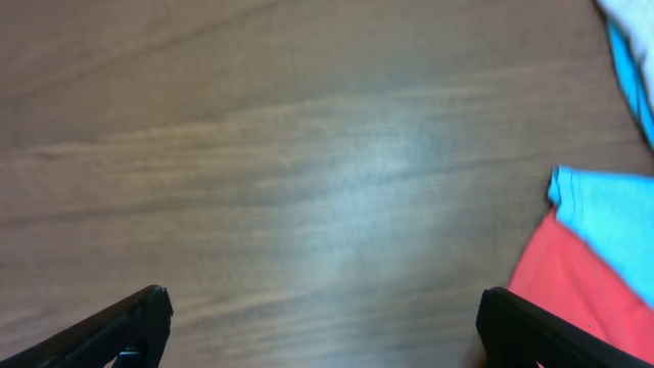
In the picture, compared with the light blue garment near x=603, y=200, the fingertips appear lower.
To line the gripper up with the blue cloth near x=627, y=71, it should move 8.9 in right and 1.8 in up.
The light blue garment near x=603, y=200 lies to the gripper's right.
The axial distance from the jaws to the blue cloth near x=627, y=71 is 7.5 in.
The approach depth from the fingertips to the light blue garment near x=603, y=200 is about 5.3 in.
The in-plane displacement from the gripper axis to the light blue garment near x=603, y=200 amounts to 7.7 in right and 1.5 in down.
